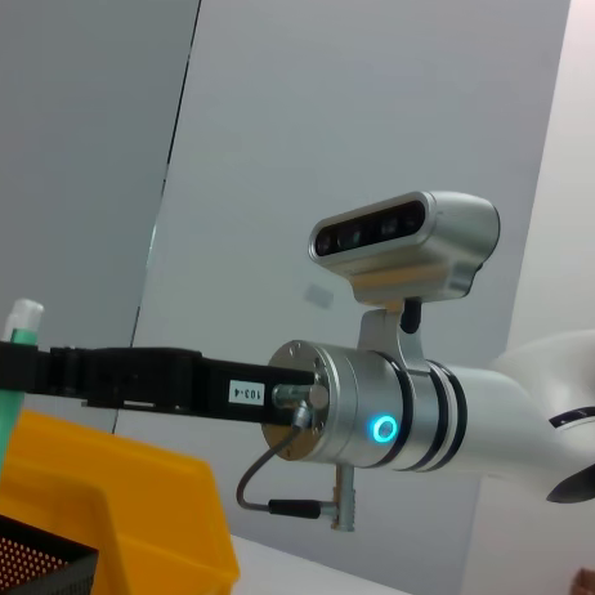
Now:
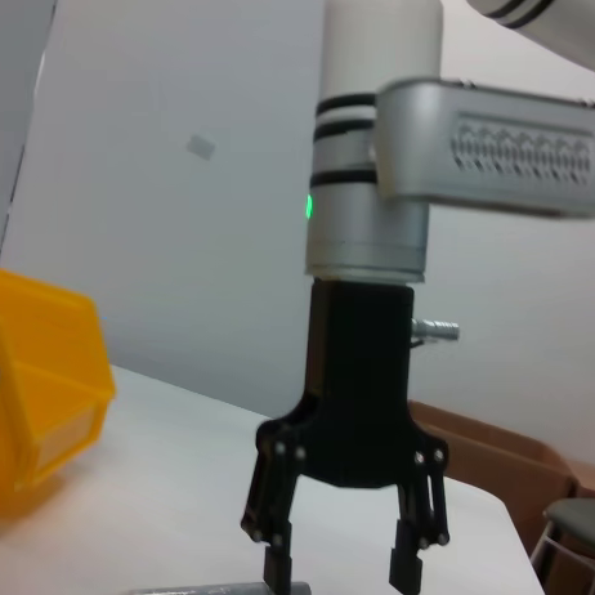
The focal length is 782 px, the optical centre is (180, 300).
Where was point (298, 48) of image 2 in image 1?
[412, 190]
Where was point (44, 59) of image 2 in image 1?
[154, 223]
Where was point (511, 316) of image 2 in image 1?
out of view
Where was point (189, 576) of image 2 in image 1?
out of view
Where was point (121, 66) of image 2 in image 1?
[230, 222]
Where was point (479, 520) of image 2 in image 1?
out of view
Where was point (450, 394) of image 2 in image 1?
out of view
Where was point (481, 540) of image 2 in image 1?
out of view
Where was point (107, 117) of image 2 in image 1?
[218, 273]
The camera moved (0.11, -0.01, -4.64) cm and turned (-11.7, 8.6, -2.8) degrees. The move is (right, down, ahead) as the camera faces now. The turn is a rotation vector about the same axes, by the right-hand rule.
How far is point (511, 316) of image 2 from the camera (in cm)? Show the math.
Same point in image 1: out of view, so can't triangulate
Depth ~ 261.9 cm
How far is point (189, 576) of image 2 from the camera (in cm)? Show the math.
Same point in image 1: out of view, so can't triangulate
Depth ~ 45.6 cm
